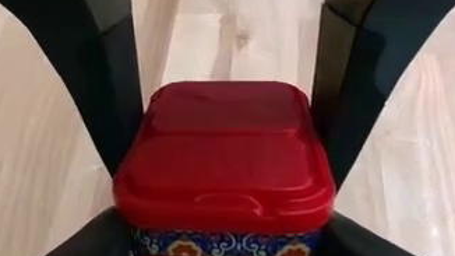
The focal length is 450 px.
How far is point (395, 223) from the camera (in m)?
0.24
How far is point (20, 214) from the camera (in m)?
0.27
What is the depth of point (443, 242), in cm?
23.6
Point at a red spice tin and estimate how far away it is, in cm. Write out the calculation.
Pixel: (225, 190)
Endpoints: (136, 238), (318, 238)
Size in pixels = 318 − 136 = 182 px
Physical size ≈ 3.7 cm
Distance = focal length × physical size / size in pixels = 450 × 3.7 / 182 = 9.1 cm
